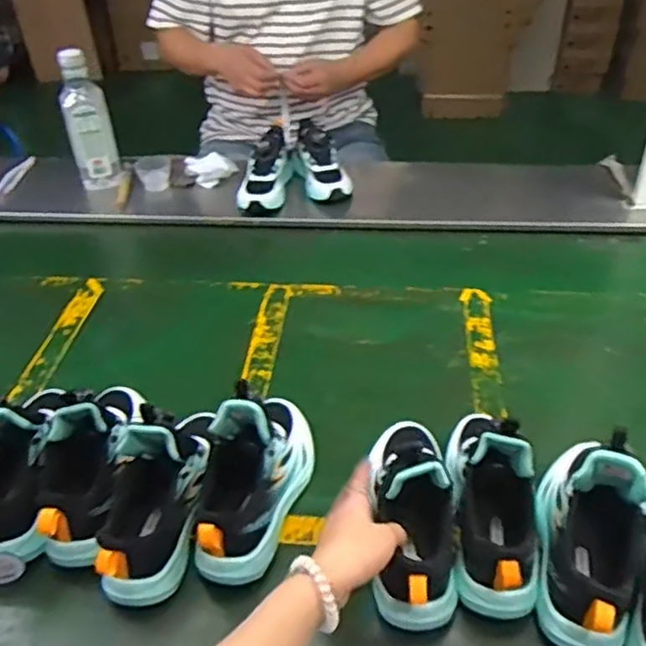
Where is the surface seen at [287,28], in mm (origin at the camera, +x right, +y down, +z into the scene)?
(-80, -661, 1479)

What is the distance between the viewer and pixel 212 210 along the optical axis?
49.45 inches

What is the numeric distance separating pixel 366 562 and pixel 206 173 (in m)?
0.89

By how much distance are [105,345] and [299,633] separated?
569 mm

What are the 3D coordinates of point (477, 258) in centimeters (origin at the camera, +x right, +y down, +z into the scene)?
(26.4, -11.1, 113.1)

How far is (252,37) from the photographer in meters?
1.48

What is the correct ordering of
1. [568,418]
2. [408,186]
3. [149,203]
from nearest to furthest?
[568,418]
[149,203]
[408,186]

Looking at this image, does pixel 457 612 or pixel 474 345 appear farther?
pixel 474 345

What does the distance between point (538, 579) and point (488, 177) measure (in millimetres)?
1153

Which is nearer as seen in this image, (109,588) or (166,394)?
(109,588)

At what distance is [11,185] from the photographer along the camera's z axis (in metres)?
1.24

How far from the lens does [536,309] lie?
95.9 centimetres

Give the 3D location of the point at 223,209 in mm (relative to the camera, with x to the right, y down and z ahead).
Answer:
(-190, -215, 1255)

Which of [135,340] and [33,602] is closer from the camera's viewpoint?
[33,602]

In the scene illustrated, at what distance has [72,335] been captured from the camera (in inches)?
37.19

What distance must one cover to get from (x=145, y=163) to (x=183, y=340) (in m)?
0.43

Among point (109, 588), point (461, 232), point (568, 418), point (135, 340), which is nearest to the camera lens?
point (109, 588)

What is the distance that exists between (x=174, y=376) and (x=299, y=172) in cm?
50.9

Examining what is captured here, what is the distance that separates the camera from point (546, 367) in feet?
2.91

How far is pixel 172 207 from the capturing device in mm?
1260

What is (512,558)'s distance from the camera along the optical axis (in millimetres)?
552

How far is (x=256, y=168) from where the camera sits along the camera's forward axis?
1.16m

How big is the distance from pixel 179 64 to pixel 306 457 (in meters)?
1.11
